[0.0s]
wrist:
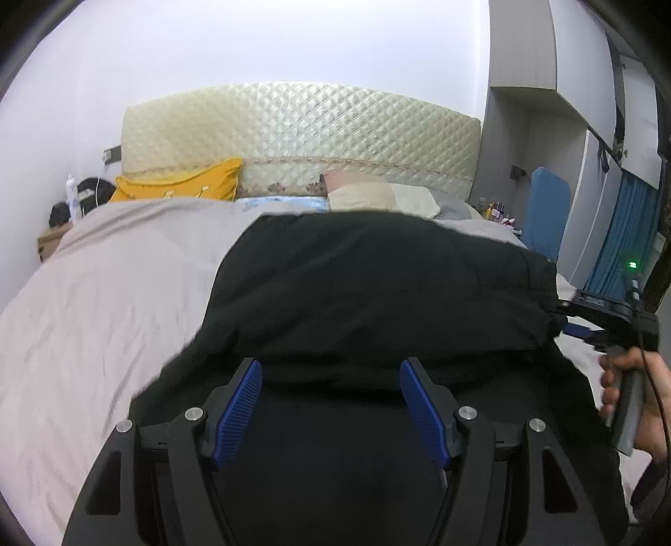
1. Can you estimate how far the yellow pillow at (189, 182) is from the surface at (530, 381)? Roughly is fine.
114 cm
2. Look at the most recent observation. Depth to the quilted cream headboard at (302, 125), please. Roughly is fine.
91 cm
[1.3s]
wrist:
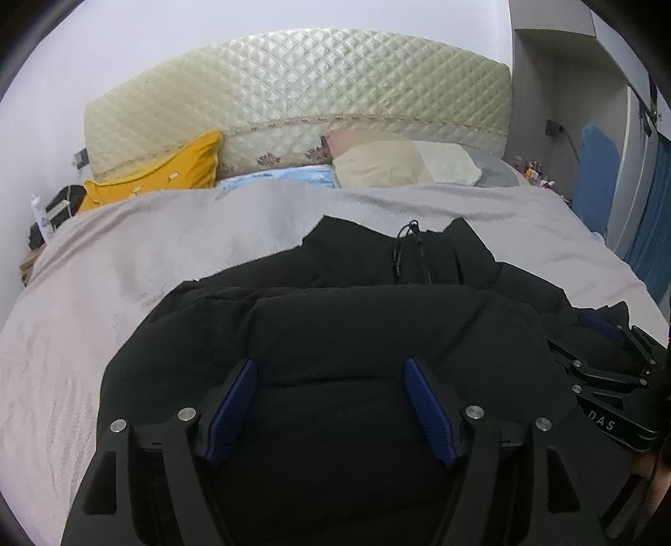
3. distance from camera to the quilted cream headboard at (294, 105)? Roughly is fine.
67 cm
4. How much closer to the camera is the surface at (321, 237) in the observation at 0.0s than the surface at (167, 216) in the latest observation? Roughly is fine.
21 cm
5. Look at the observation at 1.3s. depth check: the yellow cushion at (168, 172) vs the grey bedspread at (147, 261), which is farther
The yellow cushion
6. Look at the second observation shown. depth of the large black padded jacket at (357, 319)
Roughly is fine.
14 cm
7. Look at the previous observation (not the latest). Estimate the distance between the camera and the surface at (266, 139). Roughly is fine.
91 cm
